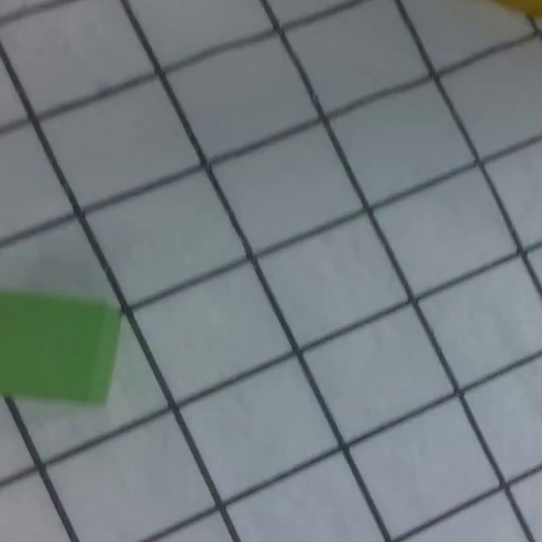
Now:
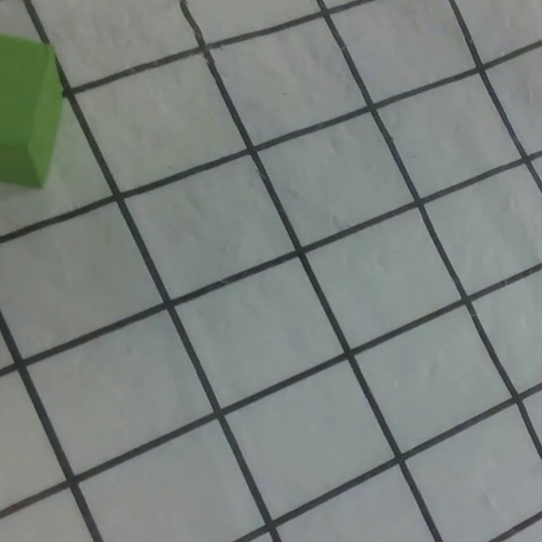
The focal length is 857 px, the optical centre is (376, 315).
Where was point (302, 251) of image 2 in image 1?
[346, 446]
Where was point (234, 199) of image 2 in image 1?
[281, 400]
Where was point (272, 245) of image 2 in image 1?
[317, 442]
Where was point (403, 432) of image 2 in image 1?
out of view
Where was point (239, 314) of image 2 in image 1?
[284, 514]
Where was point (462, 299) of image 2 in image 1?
[499, 489]
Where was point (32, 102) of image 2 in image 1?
[91, 353]
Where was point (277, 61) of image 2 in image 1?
[322, 258]
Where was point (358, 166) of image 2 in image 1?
[399, 360]
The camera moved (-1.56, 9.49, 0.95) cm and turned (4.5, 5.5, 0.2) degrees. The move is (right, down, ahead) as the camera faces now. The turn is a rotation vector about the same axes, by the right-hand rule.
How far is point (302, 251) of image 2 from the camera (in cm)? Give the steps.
In image 1: (346, 446)
Lens distortion: small
Without the rotation = (346, 446) rotated by (-4.5, -5.5, -0.2) degrees = (263, 518)
Disparity in y = 518 − 251 = 267 px
Pixels from centre = 518 − 315 = 203 px
Depth = (focal length × move down − pixels from centre × move ahead) / disparity = (857 × 9.49 − 203 × 0.95) / 267 = (8132.93 − 192.85) / 267 = 7940.08 / 267 = 29.7 cm
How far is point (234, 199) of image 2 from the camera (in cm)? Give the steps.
In image 1: (281, 400)
Lens distortion: small
Without the rotation = (281, 400) rotated by (-4.5, -5.5, -0.2) degrees = (195, 471)
Disparity in y = 471 − 199 = 272 px
Pixels from centre = 471 − 315 = 156 px
Depth = (focal length × move down − pixels from centre × move ahead) / disparity = (857 × 9.49 − 156 × 0.95) / 272 = (8132.93 − 148.2) / 272 = 7984.73 / 272 = 29.4 cm
